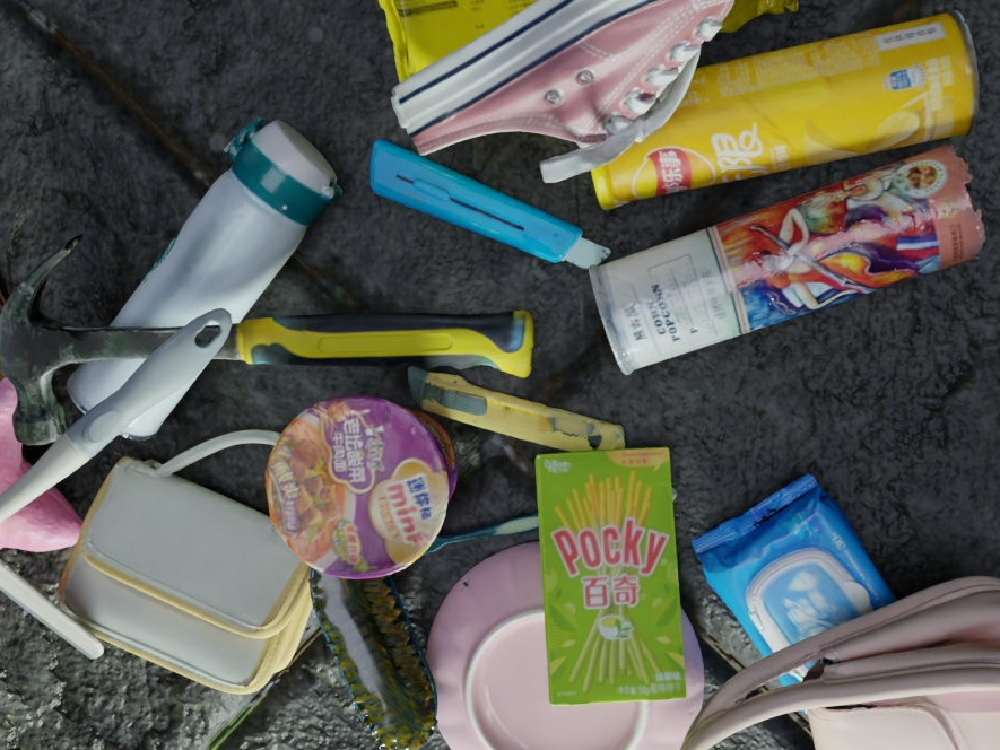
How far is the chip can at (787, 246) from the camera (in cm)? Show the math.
Edges: (602, 323), (969, 195)
True size across the line of sight ≈ 23.0 cm
Apparent size = √((969 - 602)² + (323 - 195)²) = 389 px
Focal length ≈ 1040 px
Distance from the camera = focal length × true size / apparent size = 1040 × 23.0 / 389 = 61.5 cm
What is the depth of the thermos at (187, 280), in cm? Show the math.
Edges: (298, 132), (87, 412)
True size across the line of sight ≈ 22.8 cm
Apparent size = √((298 - 87)² + (412 - 132)²) = 351 px
Distance from the camera = focal length × true size / apparent size = 1040 × 22.8 / 351 = 67.6 cm
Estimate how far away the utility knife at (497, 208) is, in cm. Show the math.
Edges: (370, 161), (603, 261)
True size across the line of sight ≈ 16.2 cm
Apparent size = √((603 - 370)² + (261 - 161)²) = 254 px
Distance from the camera = focal length × true size / apparent size = 1040 × 16.2 / 254 = 66.3 cm
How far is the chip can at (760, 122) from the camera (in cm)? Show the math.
Edges: (591, 171), (977, 88)
True size across the line of sight ≈ 22.8 cm
Apparent size = √((977 - 591)² + (171 - 88)²) = 395 px
Distance from the camera = focal length × true size / apparent size = 1040 × 22.8 / 395 = 60.0 cm
